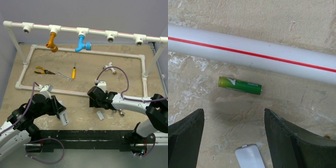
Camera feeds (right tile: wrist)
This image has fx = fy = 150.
- the small white cover plate at (x=249, y=155) left/right of gripper: right
- the small white cover plate at (x=249, y=155) z distance from camera: 17 cm
